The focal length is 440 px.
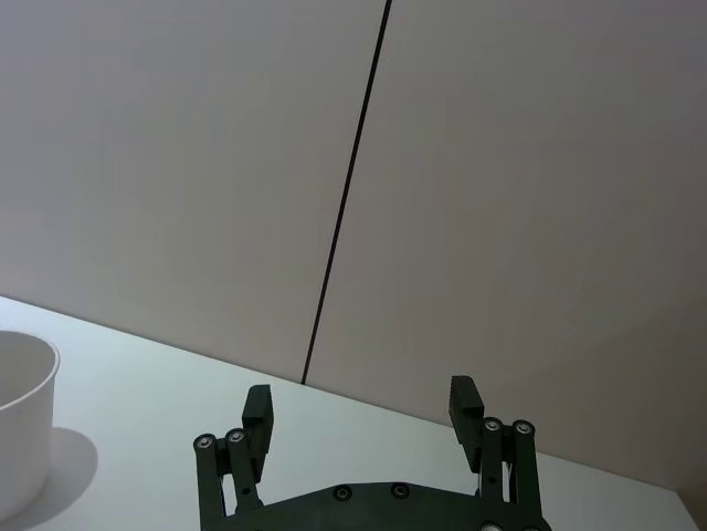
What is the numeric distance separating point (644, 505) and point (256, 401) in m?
0.49

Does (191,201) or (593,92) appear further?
(191,201)

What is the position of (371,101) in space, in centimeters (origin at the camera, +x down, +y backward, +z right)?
(-13.7, -36.2, 1.8)

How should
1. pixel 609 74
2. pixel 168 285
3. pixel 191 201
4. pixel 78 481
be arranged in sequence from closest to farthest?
pixel 609 74, pixel 78 481, pixel 191 201, pixel 168 285

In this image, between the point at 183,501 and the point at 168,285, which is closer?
the point at 183,501

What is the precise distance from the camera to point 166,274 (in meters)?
0.47

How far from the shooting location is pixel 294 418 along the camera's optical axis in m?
0.45

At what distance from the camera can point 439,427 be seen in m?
0.49

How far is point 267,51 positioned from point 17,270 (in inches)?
15.30

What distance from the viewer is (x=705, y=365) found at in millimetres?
400

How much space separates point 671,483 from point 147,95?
0.66 metres

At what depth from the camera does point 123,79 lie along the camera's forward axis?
38.9 centimetres

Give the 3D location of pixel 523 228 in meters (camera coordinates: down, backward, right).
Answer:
(-0.033, -0.380, 0.151)

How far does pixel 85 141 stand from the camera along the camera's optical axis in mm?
419

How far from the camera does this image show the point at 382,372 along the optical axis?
469mm

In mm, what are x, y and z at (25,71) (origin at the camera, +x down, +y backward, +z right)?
(-181, -401, -302)

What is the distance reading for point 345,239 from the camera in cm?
41.5

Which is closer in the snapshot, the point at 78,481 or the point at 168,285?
the point at 78,481

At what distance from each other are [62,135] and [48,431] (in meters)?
0.28

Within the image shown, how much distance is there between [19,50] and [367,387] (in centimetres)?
46.9

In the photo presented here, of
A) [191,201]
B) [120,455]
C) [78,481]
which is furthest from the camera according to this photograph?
[191,201]

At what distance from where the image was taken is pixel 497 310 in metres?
0.42

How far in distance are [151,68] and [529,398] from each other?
484mm
